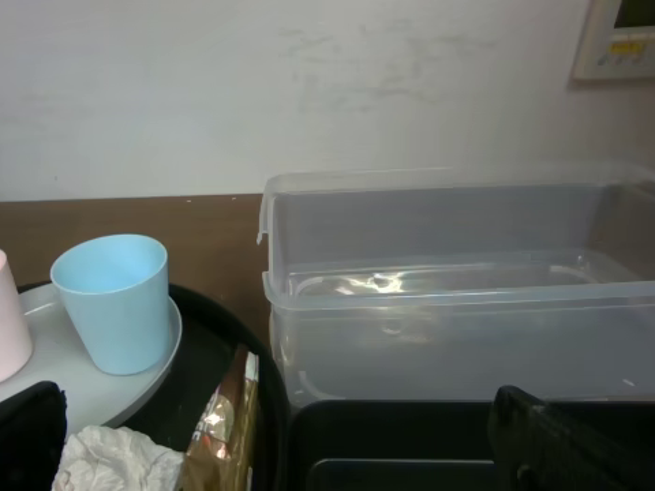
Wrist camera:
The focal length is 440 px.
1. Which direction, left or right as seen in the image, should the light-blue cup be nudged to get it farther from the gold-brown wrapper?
left
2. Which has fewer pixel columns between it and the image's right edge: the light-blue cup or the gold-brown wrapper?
the gold-brown wrapper
